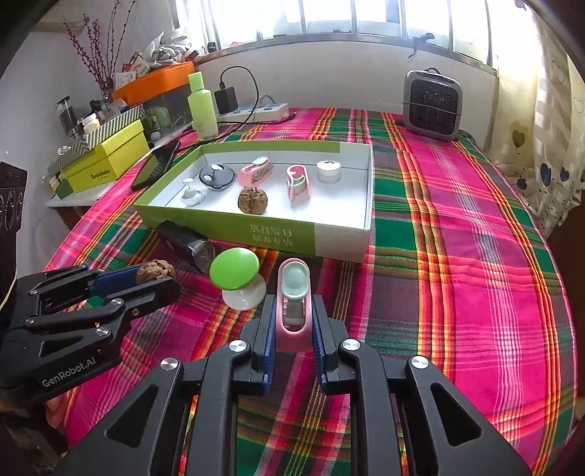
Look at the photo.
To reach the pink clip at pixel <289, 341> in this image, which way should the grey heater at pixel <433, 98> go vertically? Down
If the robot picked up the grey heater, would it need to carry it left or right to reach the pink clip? Left
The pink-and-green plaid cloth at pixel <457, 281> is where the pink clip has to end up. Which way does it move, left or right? Right
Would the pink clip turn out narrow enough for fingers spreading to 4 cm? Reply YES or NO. YES
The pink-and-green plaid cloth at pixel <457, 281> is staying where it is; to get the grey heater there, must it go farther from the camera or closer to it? Closer
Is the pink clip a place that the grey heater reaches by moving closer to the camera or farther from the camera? Closer
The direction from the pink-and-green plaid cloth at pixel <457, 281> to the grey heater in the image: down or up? Up
